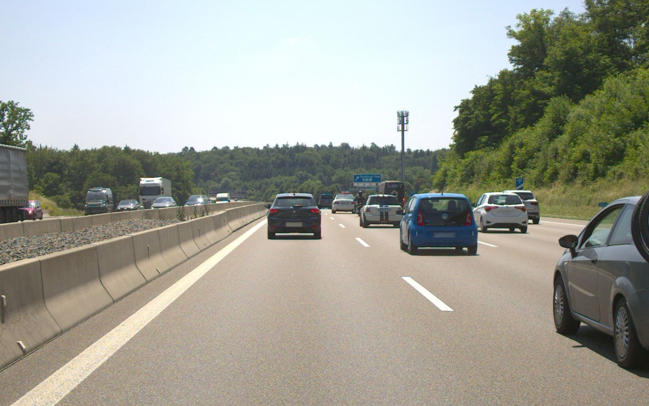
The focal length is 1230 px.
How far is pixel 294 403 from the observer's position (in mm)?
8811

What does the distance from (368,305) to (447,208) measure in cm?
1194

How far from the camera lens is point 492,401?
8.91 metres

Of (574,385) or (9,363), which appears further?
(9,363)

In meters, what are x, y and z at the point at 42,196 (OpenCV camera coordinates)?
(-14.66, -0.33, 63.85)

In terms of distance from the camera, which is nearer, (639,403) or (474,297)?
(639,403)

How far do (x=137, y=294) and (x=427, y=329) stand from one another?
220 inches

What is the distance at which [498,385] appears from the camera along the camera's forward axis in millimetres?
9566

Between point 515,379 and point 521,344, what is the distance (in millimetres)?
2229

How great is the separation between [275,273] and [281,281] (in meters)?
2.18

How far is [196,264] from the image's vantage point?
81.2 ft

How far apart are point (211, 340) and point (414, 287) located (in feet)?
23.6

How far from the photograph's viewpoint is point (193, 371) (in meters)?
10.1

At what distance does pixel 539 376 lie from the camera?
10111mm

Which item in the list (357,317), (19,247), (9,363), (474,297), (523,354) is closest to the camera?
(9,363)

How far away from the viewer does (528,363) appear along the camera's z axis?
10.7 m

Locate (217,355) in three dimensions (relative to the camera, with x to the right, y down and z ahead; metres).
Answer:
(-0.97, 1.39, 11.21)

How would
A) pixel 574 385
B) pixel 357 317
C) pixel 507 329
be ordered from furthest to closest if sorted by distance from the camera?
pixel 357 317
pixel 507 329
pixel 574 385

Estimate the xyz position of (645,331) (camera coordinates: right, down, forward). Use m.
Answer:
(2.62, 1.04, 10.05)

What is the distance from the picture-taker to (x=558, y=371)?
10.3 meters

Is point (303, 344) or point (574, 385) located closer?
point (574, 385)

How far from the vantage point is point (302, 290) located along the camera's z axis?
1835cm

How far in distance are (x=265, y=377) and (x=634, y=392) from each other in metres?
2.90
